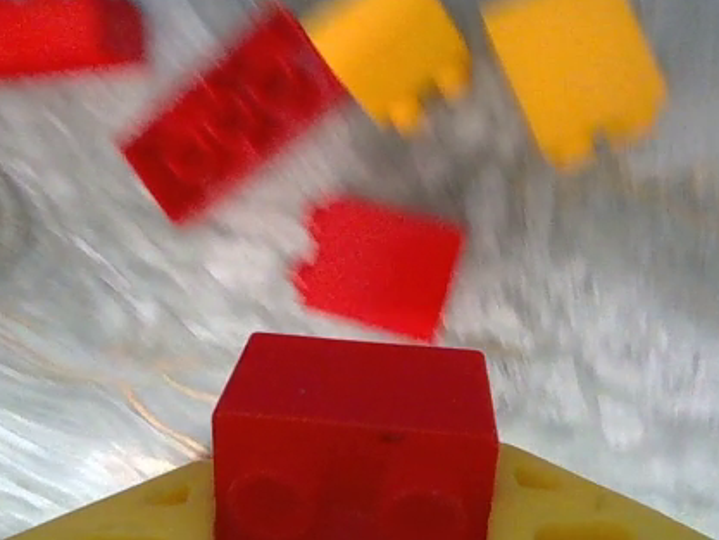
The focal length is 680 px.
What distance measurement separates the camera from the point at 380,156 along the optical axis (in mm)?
203

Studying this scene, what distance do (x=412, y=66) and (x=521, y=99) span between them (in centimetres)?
3.1

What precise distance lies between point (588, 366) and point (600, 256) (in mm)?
33

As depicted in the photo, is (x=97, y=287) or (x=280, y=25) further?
(x=97, y=287)

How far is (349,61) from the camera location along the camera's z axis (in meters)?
0.171

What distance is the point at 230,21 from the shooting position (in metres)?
0.205

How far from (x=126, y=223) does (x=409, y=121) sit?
100mm

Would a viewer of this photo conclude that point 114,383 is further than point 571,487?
Yes

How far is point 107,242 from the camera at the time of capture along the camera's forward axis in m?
0.223

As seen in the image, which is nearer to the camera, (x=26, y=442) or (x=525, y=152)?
(x=525, y=152)

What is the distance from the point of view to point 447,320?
0.207 m

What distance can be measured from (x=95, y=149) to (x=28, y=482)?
124 mm

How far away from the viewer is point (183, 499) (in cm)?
8.0

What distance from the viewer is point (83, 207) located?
0.732 feet

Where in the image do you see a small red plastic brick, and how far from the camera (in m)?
(354, 470), 0.073 m

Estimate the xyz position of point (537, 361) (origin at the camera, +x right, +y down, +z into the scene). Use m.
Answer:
(0.053, 0.027, 0.204)

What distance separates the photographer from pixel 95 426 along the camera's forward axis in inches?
9.25

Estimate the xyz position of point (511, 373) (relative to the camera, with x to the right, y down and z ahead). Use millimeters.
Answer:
(46, 31, 206)
